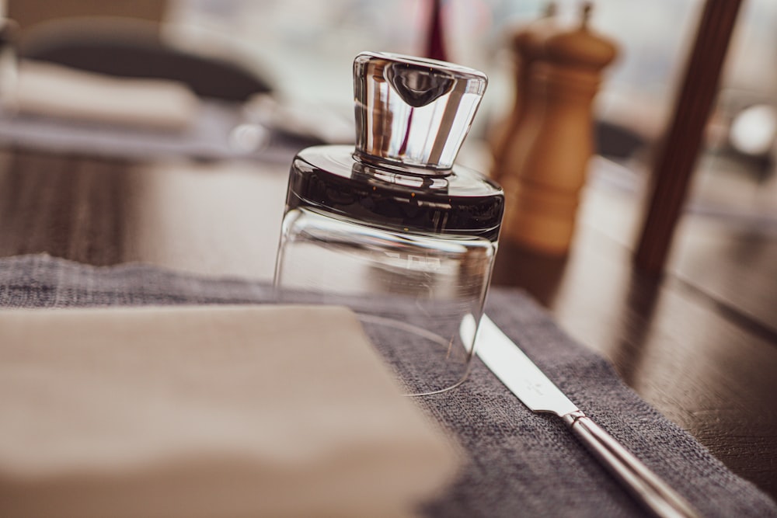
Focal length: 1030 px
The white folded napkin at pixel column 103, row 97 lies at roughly 42.0 in from the camera.
